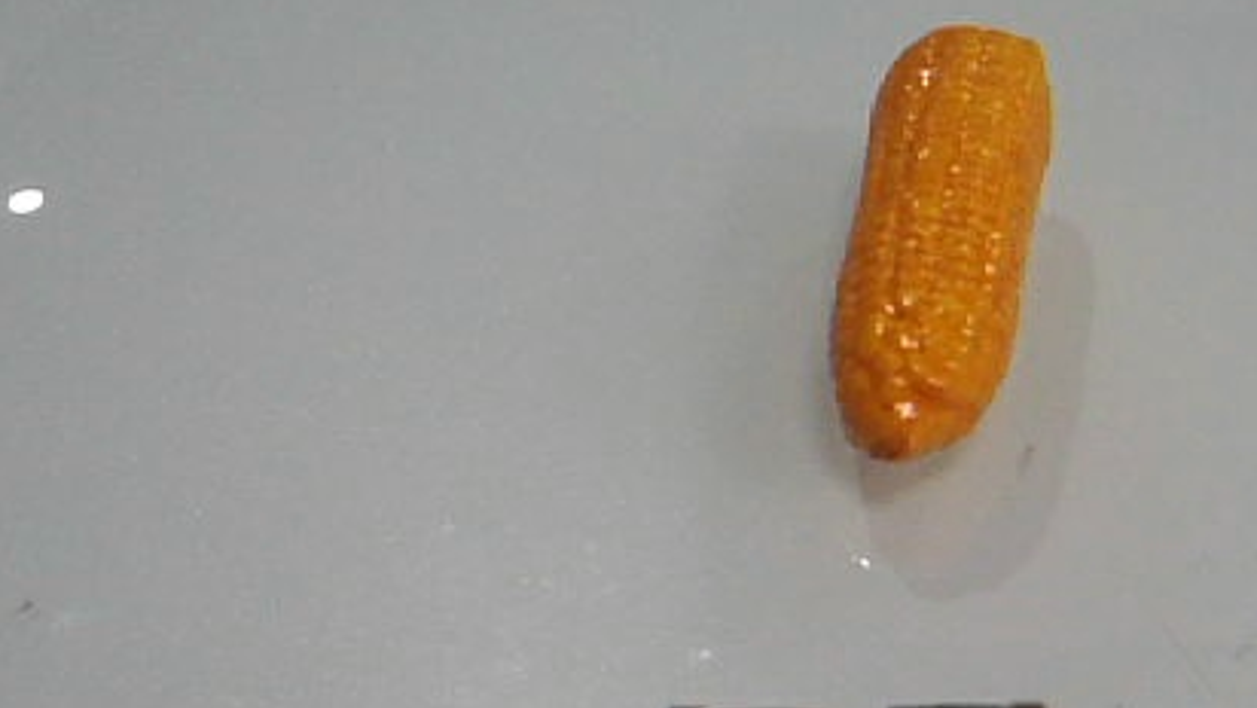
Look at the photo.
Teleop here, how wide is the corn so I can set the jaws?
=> 39 mm.
